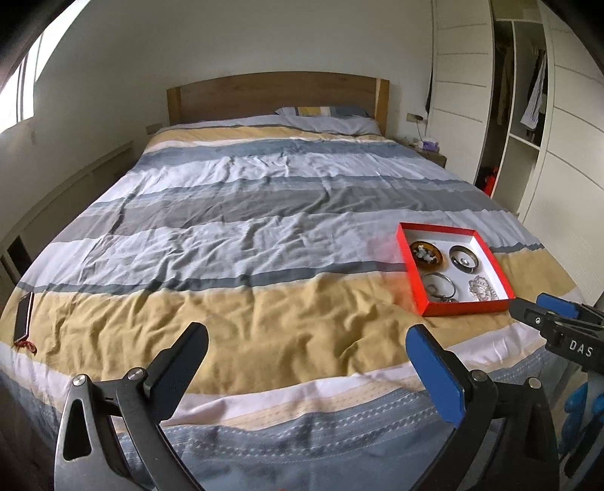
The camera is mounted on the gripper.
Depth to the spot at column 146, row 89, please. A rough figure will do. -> 123 centimeters.
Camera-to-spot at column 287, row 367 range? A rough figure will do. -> 24 centimeters.
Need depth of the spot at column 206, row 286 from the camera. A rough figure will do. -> 35 centimeters.
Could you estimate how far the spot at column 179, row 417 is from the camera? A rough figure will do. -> 18 centimeters.
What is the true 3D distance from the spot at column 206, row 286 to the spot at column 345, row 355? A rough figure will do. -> 24 centimeters.
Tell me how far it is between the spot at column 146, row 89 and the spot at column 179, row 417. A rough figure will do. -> 228 centimeters.
